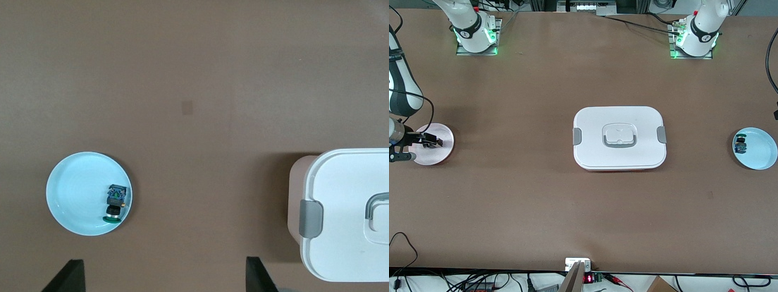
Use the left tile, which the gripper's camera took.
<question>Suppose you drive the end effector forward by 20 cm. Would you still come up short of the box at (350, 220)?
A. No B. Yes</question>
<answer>B. Yes</answer>
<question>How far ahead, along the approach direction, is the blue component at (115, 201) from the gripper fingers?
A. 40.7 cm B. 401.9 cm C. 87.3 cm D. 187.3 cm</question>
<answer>A. 40.7 cm</answer>
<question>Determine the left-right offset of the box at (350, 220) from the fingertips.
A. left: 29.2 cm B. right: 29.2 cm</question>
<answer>B. right: 29.2 cm</answer>
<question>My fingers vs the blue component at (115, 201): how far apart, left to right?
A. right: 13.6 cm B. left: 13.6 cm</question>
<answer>B. left: 13.6 cm</answer>
